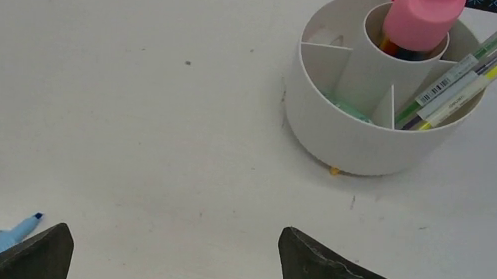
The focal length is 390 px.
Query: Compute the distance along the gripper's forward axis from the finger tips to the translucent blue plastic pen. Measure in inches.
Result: Estimated 4.1 inches.
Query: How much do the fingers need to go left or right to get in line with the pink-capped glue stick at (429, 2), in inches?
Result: 6.3 inches to the right to line up with the pink-capped glue stick at (429, 2).
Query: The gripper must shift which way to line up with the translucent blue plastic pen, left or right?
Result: Left, judging by the image.
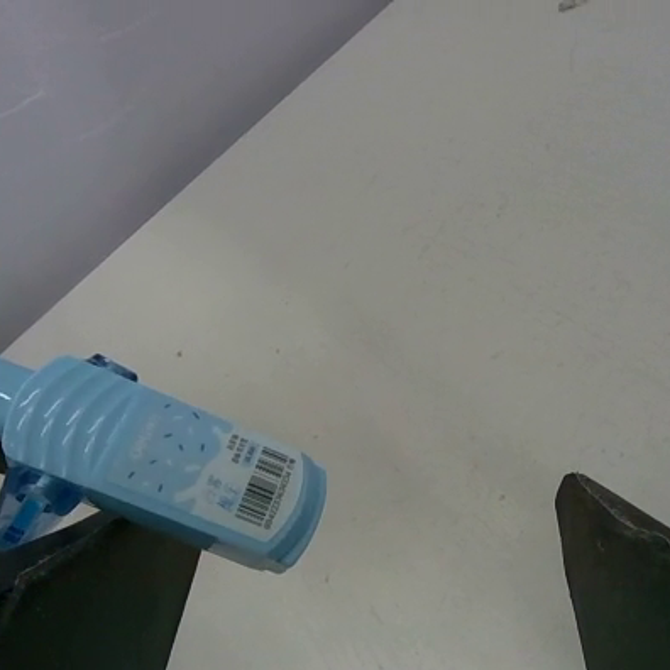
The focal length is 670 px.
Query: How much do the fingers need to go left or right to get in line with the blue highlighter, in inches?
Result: 1.6 inches to the left to line up with the blue highlighter.
